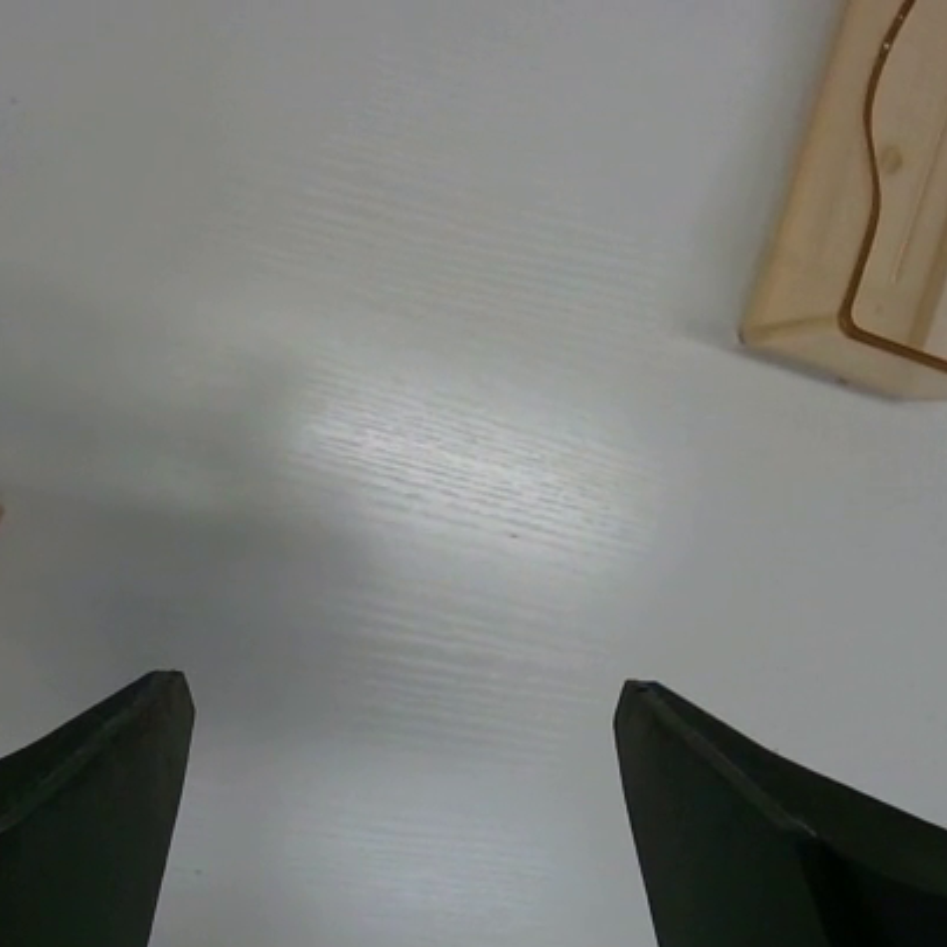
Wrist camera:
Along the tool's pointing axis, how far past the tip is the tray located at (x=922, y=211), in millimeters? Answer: Estimated 223 millimeters.
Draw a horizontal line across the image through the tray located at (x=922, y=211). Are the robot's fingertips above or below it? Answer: In the image, the robot's fingertips are below the tray located at (x=922, y=211).
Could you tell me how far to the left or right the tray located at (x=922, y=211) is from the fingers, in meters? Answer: It's 0.185 meters to the right.
